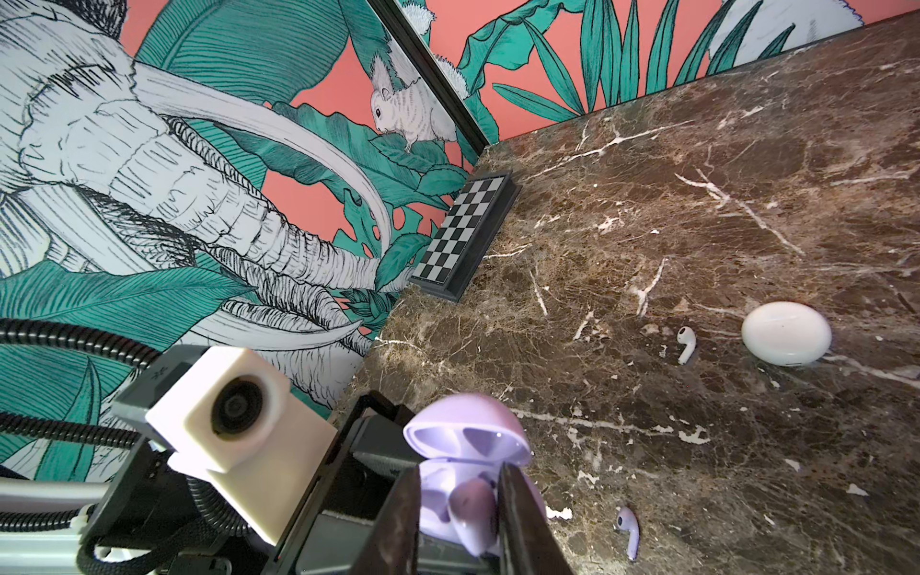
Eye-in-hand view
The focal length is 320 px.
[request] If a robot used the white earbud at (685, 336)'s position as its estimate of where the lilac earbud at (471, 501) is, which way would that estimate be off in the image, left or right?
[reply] right
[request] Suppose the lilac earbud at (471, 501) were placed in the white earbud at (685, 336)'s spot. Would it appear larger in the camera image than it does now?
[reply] no
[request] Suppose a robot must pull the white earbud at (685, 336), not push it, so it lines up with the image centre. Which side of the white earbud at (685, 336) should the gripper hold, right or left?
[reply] left
